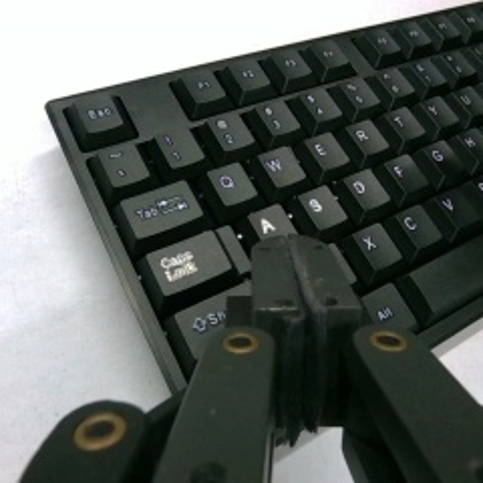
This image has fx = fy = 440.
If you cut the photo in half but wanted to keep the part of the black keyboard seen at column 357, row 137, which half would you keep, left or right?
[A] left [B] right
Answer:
B
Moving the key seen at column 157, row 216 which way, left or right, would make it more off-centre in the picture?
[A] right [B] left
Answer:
B
